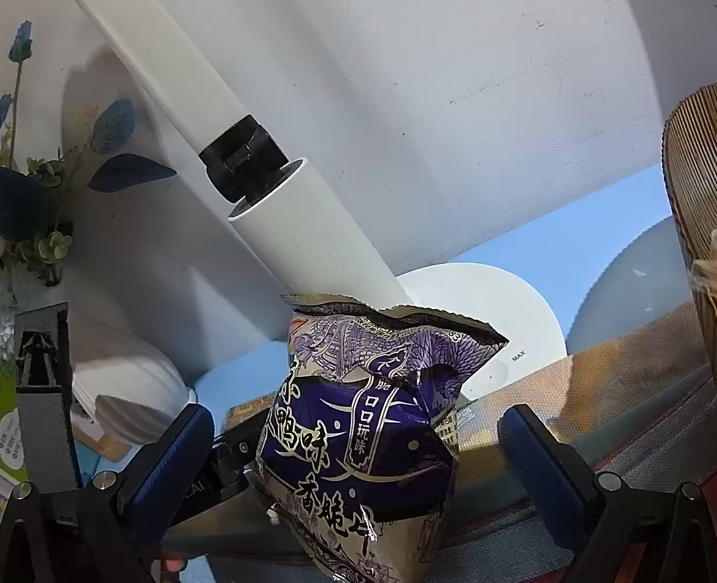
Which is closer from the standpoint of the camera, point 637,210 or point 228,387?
point 637,210

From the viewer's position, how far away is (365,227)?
226 mm

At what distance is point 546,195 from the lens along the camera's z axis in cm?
20.8

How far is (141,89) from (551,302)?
0.909ft

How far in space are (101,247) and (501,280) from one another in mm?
305

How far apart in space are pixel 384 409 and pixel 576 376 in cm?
7.8

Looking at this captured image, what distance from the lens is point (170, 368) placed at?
0.899 feet

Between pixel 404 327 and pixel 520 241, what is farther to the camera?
pixel 520 241

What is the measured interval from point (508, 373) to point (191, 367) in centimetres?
30.9

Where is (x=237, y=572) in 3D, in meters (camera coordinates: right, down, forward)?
(-0.064, 0.147, 0.127)

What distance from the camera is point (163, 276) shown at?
256 mm

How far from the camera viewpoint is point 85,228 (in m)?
0.218

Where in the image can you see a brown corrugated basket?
[692, 169]

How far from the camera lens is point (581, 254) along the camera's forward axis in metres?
0.171

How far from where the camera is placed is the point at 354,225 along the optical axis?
173mm

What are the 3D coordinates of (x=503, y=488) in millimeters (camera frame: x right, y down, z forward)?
(51, 68, 97)

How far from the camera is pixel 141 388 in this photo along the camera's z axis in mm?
233

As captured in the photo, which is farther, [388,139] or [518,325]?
[388,139]

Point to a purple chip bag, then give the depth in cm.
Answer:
(368, 427), 9.8 cm
